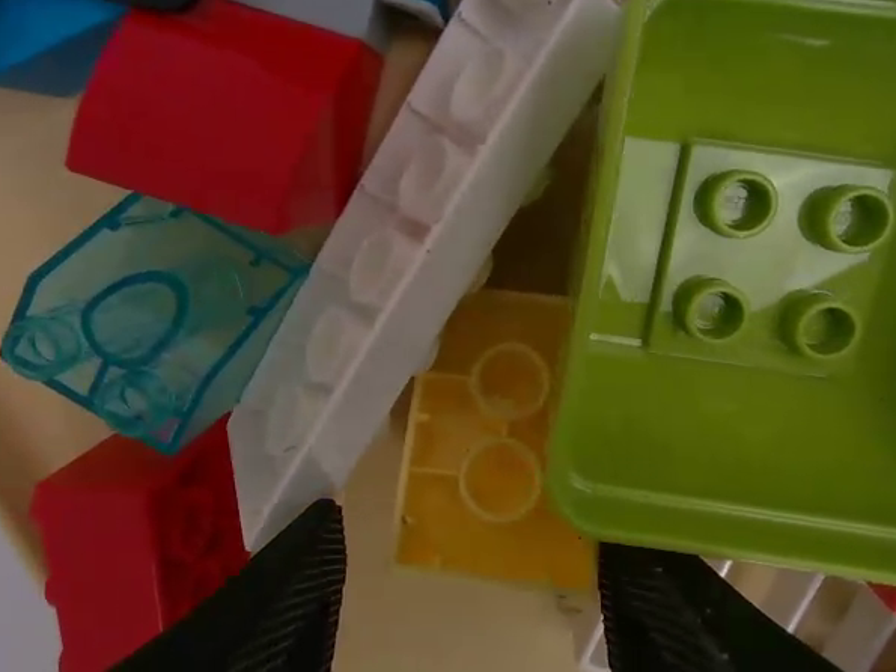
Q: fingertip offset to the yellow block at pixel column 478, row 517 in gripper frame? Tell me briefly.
Approximately 0.1 cm right, 0.3 cm up and 0.0 cm back.
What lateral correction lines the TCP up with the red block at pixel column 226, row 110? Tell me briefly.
3.4 cm left, approximately.
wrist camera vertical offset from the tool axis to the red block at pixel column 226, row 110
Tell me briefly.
Moving 6.2 cm up aligns it.
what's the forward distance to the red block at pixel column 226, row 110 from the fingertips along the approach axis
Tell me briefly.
Looks like 1.6 cm.
